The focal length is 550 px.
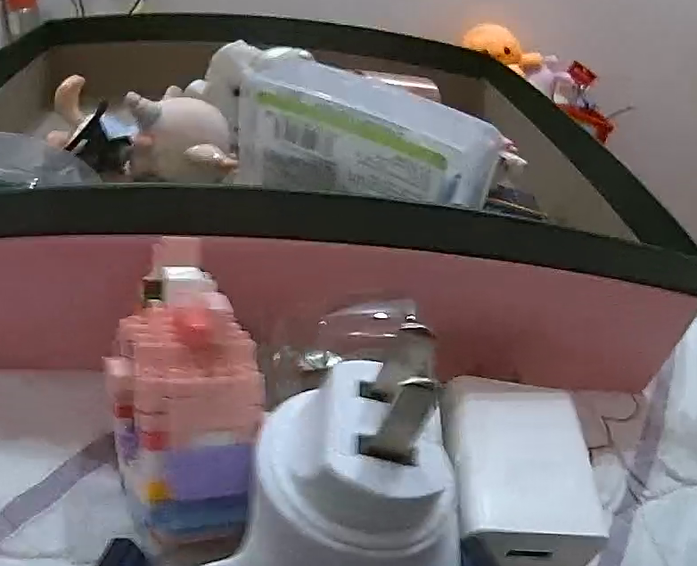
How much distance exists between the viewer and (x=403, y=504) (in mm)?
79

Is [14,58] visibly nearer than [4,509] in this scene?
No

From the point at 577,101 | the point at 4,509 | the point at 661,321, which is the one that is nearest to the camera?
the point at 4,509

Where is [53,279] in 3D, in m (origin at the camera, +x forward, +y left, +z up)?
(0.125, 0.074, 0.004)

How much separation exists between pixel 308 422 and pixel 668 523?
5.00 inches

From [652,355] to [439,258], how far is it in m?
0.095

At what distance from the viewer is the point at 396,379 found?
0.093m

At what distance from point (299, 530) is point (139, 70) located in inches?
12.00

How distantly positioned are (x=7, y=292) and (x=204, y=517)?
8.4 cm

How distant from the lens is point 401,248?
0.136 m

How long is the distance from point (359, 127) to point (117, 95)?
8.09 inches

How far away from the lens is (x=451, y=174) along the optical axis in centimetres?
16.9

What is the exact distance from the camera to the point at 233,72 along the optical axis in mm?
241

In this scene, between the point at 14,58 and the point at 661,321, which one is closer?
the point at 661,321

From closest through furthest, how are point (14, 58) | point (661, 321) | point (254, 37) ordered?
point (661, 321) < point (14, 58) < point (254, 37)

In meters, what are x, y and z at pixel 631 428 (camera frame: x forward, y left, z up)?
(0.168, -0.099, -0.045)

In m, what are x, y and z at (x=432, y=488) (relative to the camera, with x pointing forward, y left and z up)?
(0.082, -0.014, -0.032)

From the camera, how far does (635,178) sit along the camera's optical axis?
198mm

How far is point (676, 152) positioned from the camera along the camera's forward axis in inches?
55.77

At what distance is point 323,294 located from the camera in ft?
0.457

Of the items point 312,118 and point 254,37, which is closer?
point 312,118

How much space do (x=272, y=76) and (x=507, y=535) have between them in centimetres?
16.1

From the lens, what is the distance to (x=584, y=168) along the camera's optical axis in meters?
0.231
